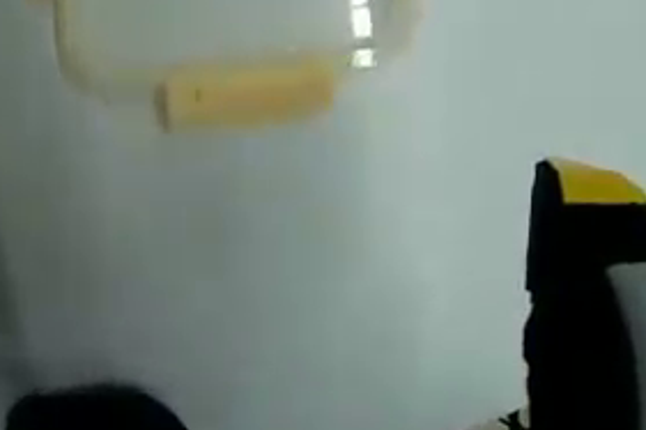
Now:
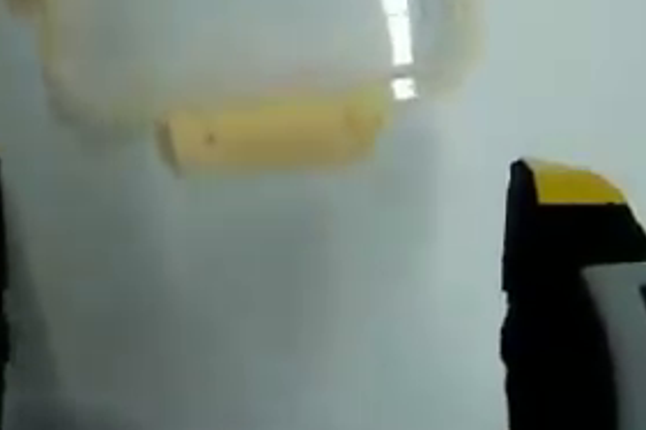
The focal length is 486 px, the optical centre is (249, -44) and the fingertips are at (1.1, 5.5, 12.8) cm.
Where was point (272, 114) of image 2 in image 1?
[251, 77]
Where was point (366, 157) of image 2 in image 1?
[329, 114]
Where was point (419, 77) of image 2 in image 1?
[376, 49]
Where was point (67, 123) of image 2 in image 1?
[78, 89]
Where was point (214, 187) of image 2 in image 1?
[202, 138]
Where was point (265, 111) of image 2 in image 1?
[245, 74]
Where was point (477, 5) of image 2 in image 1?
out of view
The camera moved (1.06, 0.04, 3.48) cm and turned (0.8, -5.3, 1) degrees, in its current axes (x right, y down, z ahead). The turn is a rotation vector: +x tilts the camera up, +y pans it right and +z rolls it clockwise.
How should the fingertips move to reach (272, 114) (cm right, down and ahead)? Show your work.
Match in image 1: (251, 77)
Lens distortion: small
Without the rotation = (251, 77) rotated by (-0.8, 5.3, -1) degrees = (298, 84)
Disparity in y = 84 − 114 = -30 px
Pixels from centre = 84 − (-44) = 128 px
Depth = (focal length × move down − pixels from centre × move ahead) / disparity = (486 × 0.04 − 128 × 3.48) / (-30) = (19.44 − 445.44) / (-30) = -426 / (-30) = 14.2 cm
Right of the camera ≈ 0.7 cm
Down from the camera ≈ 4.8 cm
From the fingertips = (right, down, depth) − fingertips = (0.7, 4.8, 14.2) − (1.1, 5.5, 12.8) = (-0.4, -0.7, 1.4) cm
Between the fingers? maybe
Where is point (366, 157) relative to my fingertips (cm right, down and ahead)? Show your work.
Match in image 1: (329, 114)
Lens distortion: too large to triangulate
Depth by eye ≈ 14.4 cm
Right of the camera ≈ 3.8 cm
Down from the camera ≈ 6.5 cm
From the fingertips = (right, down, depth) − fingertips = (3.8, 6.5, 14.4) − (1.1, 5.5, 12.8) = (2.7, 1.0, 1.6) cm
Between the fingers? no
